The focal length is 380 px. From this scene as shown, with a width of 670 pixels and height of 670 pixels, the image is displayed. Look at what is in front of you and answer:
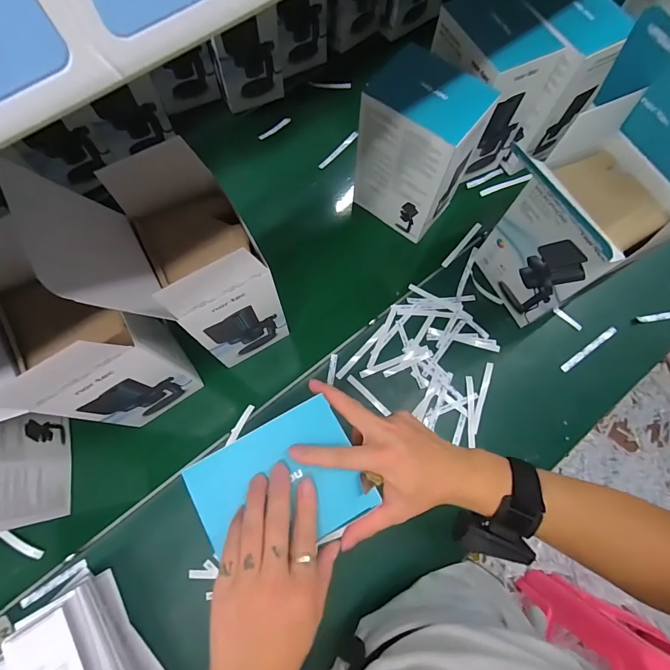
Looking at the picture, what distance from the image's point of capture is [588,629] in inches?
35.12

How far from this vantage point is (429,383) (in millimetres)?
607

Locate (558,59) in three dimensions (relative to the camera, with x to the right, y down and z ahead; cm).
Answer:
(32.4, -40.1, 55.4)

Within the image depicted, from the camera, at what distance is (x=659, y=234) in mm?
394

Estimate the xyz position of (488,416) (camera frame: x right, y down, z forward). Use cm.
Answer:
(23.8, 12.8, 59.4)

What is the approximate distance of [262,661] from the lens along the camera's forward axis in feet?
0.88

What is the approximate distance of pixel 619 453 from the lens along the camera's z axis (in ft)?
4.13

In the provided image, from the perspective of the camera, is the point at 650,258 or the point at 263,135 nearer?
the point at 650,258

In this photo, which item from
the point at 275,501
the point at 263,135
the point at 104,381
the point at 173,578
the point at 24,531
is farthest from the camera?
the point at 263,135

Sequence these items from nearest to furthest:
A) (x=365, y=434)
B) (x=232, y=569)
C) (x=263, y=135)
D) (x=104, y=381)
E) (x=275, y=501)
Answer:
(x=232, y=569) < (x=275, y=501) < (x=365, y=434) < (x=104, y=381) < (x=263, y=135)

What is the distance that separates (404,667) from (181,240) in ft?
1.55

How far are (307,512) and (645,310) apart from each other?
662mm

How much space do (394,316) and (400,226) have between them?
0.17 meters

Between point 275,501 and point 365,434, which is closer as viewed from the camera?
point 275,501

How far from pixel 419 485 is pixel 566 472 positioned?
3.866 feet

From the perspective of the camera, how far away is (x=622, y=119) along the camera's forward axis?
45.5cm

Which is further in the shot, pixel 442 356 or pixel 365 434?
pixel 442 356

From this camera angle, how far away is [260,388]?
2.407 feet

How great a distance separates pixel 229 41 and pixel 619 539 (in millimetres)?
847

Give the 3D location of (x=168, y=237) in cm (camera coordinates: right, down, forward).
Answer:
(-18.8, -11.1, 43.1)

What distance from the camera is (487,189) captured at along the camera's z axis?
72.0cm

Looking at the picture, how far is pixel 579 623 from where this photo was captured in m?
0.91

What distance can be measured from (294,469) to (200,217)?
30.4 cm
